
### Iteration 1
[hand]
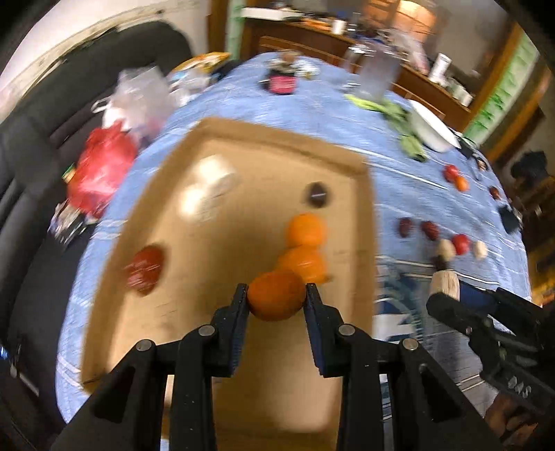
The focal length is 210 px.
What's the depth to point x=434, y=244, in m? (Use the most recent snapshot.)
Close to 0.229 meters.

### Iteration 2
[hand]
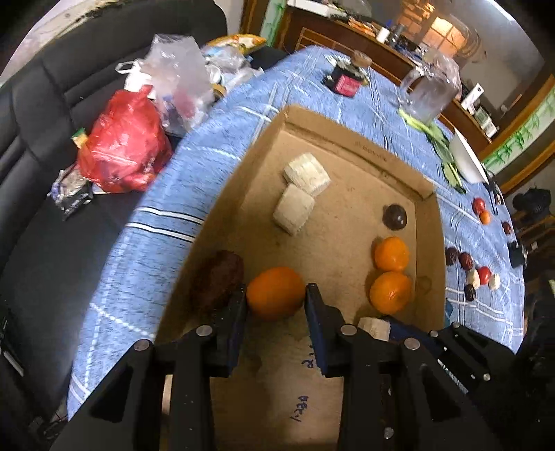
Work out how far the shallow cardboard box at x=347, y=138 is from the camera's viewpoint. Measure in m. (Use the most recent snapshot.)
About 0.200 meters.

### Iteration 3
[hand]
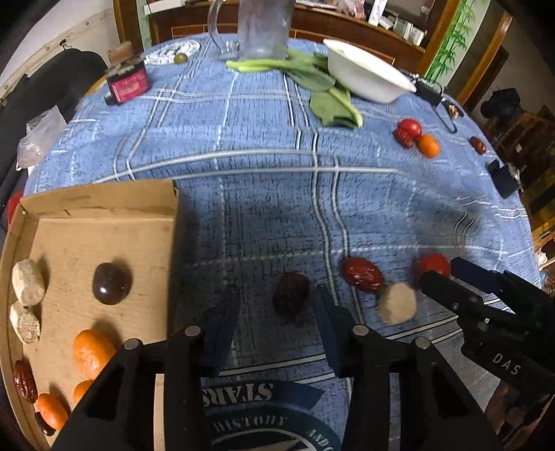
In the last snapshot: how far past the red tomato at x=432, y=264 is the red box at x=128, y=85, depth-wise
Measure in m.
I'd say 0.043 meters.

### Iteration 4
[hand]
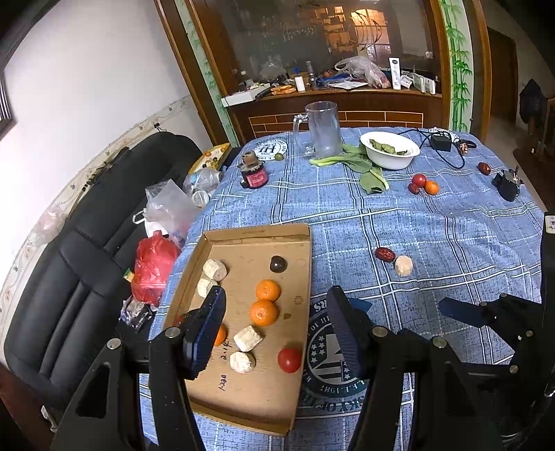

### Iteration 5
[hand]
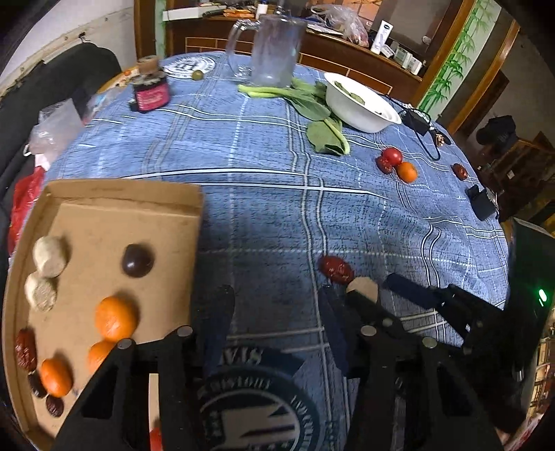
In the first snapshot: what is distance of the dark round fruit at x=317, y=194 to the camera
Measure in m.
Close to 0.204 meters.
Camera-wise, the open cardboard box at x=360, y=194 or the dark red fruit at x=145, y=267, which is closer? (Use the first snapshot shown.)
It looks like the dark red fruit is nearer.
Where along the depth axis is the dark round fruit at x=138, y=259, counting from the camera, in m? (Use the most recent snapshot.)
It's roughly 0.136 meters from the lens.
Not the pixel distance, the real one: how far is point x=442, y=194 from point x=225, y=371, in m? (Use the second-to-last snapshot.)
Roughly 0.510 meters.
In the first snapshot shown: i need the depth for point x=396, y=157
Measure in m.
Point x=396, y=157 sits about 0.281 meters away.
